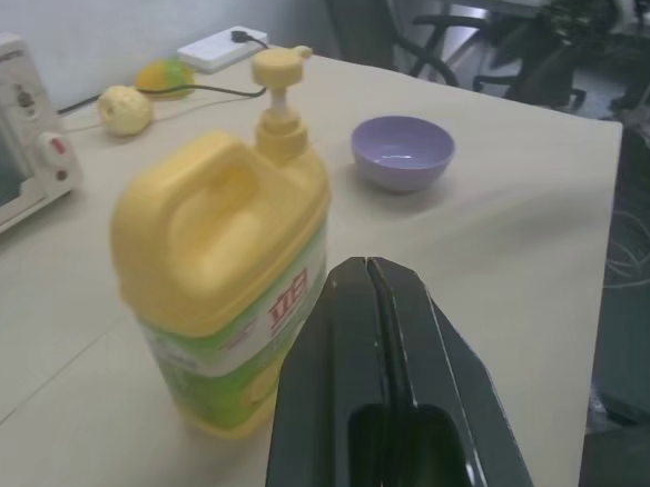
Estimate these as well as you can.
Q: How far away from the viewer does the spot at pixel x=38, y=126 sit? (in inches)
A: The camera is 17 inches from the spot at pixel x=38, y=126.
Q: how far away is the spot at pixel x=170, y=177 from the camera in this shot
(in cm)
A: About 20 centimeters.
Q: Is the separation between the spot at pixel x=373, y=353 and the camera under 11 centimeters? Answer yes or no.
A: yes
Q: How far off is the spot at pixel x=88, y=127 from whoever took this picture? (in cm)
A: Somewhere near 64 centimeters.
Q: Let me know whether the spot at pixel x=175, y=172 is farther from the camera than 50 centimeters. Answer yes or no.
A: no
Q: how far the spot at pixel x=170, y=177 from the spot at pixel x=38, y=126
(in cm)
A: About 34 centimeters.
